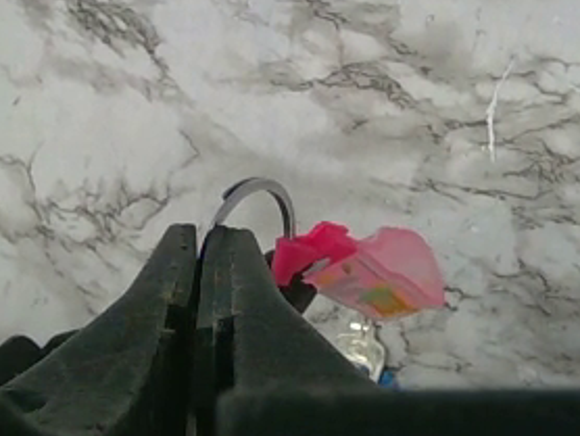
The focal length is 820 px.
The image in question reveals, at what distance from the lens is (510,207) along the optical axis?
326 mm

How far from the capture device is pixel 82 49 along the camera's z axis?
43.1cm

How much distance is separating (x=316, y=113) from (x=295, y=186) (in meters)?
0.034

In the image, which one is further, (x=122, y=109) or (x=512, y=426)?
(x=122, y=109)

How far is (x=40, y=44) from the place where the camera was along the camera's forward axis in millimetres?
444

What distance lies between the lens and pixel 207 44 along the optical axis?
0.393 m

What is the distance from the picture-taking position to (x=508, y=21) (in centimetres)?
32.8

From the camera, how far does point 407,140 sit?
0.346 meters

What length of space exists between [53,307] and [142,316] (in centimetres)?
34.9

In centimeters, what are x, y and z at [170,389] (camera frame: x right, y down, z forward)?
(-1.1, 1.6, 7.9)

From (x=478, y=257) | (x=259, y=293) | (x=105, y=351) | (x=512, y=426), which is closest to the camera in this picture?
(x=512, y=426)

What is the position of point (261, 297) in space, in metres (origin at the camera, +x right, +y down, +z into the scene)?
(-0.004, 0.010, 0.108)

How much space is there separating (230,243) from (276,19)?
26.2 centimetres

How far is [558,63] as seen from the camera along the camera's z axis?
31.9 centimetres

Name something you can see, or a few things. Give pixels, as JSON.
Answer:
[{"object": "pink tag", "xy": [368, 265]}]

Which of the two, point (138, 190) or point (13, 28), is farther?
point (13, 28)

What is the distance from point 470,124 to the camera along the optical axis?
13.16 inches

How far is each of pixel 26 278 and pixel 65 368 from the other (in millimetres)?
376
